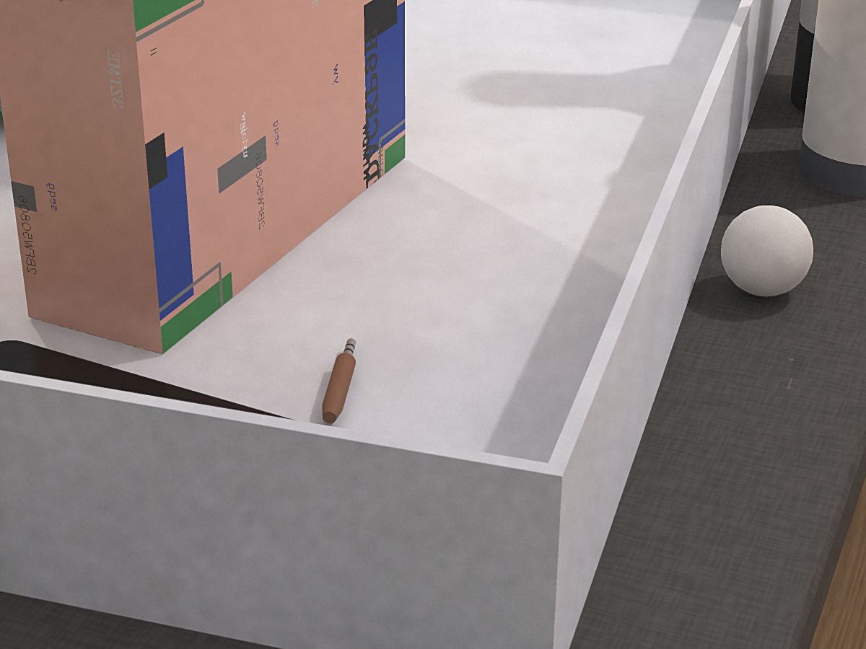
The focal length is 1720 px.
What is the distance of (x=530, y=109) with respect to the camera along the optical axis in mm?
817

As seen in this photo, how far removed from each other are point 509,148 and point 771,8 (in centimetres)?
16.5

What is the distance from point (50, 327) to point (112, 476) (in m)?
0.176

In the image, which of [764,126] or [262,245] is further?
[764,126]

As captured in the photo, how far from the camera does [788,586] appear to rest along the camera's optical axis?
1.675 ft

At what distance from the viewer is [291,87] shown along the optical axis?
658 millimetres

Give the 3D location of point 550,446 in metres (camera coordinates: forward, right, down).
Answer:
(0.569, 0.039, 0.040)

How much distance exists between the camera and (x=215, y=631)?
19.26 inches

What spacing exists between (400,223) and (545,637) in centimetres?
28.7

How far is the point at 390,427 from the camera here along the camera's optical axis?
578 millimetres

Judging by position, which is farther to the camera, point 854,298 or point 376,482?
point 854,298

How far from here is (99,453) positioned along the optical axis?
46.9 centimetres

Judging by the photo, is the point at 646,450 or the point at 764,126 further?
the point at 764,126

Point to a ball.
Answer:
[766,251]

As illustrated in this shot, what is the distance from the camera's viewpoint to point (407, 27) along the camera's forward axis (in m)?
0.913

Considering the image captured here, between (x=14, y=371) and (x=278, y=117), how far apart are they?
0.466 ft

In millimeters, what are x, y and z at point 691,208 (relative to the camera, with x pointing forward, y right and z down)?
(626, 94, -42)

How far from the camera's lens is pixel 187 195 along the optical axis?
1.994ft
